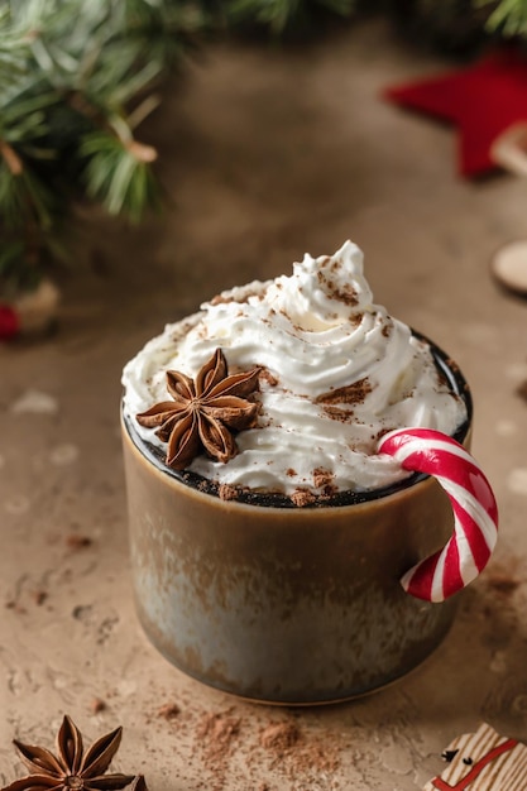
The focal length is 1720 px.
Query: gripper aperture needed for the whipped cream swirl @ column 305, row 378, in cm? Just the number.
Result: 8.0
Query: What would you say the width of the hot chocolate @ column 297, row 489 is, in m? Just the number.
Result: 0.084
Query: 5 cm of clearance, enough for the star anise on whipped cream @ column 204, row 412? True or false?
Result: true
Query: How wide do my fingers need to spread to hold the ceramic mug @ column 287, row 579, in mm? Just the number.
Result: 78
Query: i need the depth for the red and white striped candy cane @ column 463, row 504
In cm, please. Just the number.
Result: 38.9
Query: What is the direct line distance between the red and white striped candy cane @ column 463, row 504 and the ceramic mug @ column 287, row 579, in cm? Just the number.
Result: 4.5
